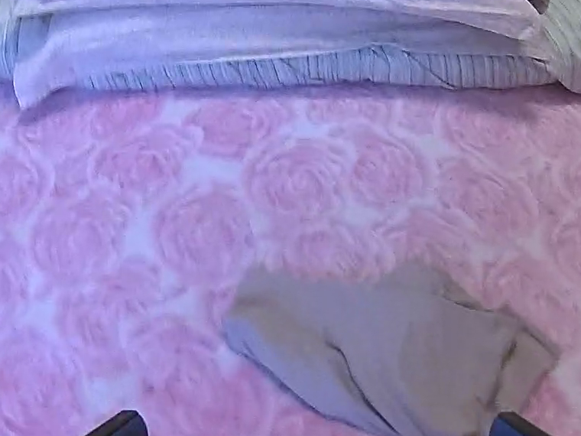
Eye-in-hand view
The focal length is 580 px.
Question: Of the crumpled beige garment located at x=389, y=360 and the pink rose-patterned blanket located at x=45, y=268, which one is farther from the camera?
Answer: pink rose-patterned blanket

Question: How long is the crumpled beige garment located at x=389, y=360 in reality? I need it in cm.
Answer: 30

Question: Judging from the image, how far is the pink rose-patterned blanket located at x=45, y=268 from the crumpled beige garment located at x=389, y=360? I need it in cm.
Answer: 39

